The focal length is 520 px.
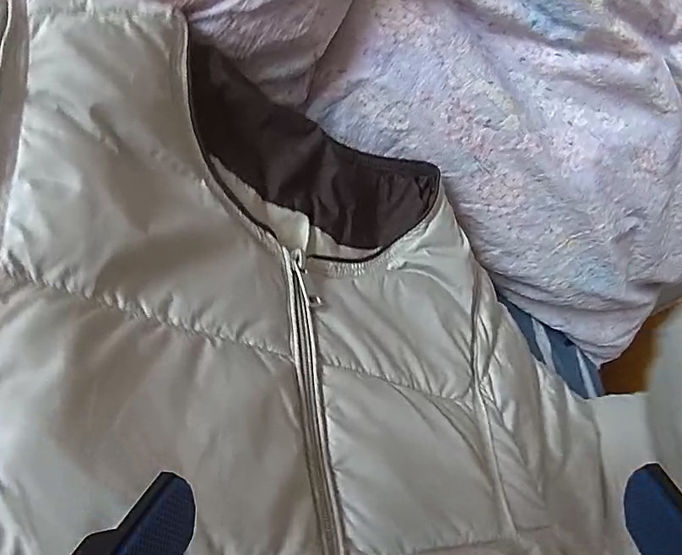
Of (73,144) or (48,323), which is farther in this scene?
(73,144)

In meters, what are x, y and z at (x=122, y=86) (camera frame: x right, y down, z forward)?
(-0.093, -0.080, 0.194)

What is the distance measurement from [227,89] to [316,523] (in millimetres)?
202

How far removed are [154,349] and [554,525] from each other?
299 millimetres

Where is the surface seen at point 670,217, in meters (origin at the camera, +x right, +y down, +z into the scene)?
(0.325, -0.067, 0.443)

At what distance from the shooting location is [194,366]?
0.600 ft

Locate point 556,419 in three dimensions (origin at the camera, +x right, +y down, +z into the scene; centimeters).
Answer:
(17.7, 11.7, 39.3)

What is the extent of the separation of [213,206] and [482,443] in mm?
209

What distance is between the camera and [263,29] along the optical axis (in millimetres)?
259

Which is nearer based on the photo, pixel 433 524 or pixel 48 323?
pixel 48 323

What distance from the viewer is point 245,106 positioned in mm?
251

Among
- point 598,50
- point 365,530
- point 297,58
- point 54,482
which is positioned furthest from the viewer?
point 598,50

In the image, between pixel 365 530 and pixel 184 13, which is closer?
pixel 365 530

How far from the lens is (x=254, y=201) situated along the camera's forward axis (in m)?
0.256

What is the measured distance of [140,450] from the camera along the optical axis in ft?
0.486

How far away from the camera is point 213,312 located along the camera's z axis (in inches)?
8.03

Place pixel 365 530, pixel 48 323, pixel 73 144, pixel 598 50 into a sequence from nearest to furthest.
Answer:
pixel 48 323, pixel 73 144, pixel 365 530, pixel 598 50

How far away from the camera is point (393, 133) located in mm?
340

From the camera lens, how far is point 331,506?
0.202m

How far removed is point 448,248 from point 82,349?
250mm

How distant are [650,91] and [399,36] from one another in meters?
0.208

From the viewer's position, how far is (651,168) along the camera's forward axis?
0.388m

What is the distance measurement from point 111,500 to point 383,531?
0.124 meters
